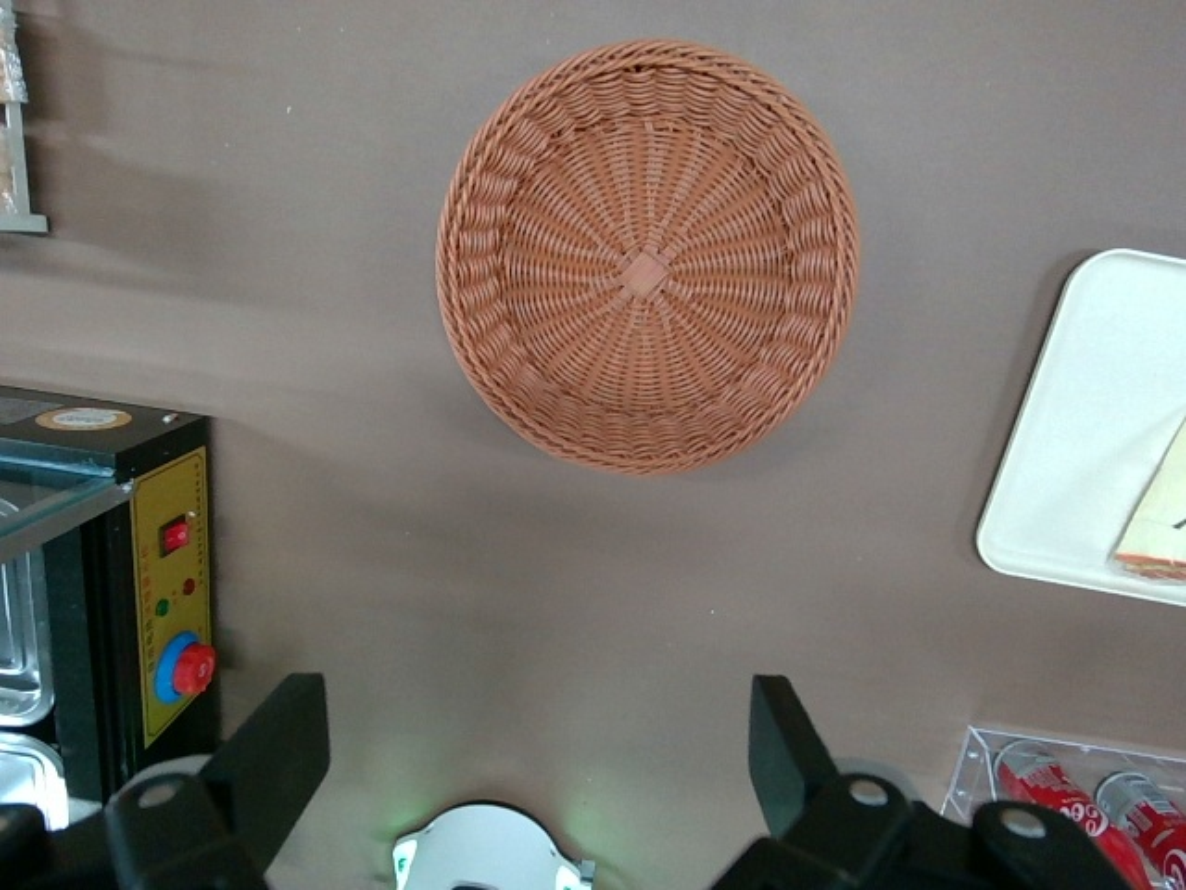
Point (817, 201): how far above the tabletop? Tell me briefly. Its height is 3.8 cm.
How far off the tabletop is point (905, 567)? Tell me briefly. Its height is 0.0 cm.
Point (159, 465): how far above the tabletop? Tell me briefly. Its height is 7.6 cm.
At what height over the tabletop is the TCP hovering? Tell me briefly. The drop is 43.0 cm.
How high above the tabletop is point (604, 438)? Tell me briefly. Its height is 3.8 cm.
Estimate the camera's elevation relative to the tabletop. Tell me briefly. It's 57.0 cm up.
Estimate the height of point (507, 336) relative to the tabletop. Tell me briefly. Its height is 2.1 cm.
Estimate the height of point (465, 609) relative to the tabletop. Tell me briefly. It's 0.0 cm up.
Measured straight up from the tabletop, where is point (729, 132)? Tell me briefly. Its height is 1.7 cm.
